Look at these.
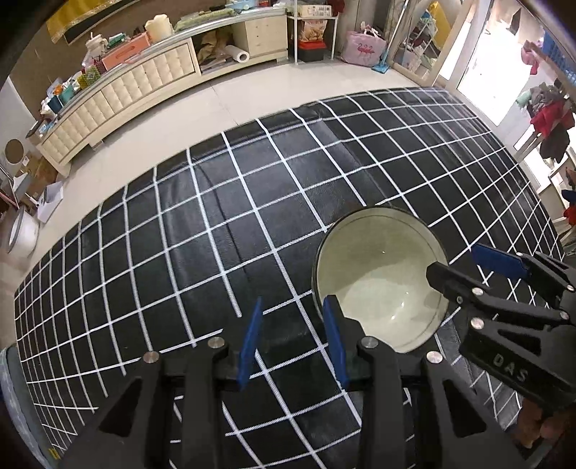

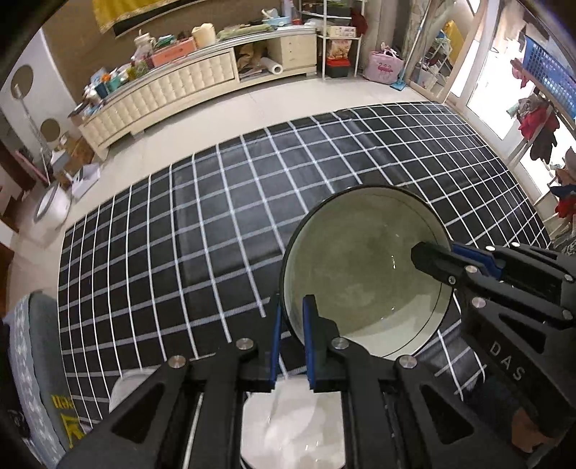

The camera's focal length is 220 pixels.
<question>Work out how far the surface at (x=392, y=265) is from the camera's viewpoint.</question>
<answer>About 136 millimetres from the camera.</answer>
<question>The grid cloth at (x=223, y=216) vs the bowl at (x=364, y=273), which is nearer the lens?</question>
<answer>The bowl, it seems.</answer>
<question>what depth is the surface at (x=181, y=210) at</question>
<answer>About 325 millimetres from the camera.</answer>
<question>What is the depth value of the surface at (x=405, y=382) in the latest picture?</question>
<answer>53 millimetres or so.</answer>
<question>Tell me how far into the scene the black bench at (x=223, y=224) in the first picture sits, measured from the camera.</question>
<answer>I'd estimate 210 millimetres.</answer>
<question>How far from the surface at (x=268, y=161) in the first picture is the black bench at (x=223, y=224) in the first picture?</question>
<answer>approx 89 millimetres</answer>
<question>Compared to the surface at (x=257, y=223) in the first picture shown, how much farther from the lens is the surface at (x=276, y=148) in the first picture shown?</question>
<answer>The surface at (x=276, y=148) in the first picture shown is 35 millimetres farther back.</answer>
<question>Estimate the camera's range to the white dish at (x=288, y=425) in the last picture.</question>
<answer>It's about 187 millimetres away.</answer>
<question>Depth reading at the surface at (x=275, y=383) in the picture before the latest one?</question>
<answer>Roughly 156 millimetres.</answer>
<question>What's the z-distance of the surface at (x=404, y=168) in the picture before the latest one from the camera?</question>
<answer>It's 236 millimetres away.</answer>
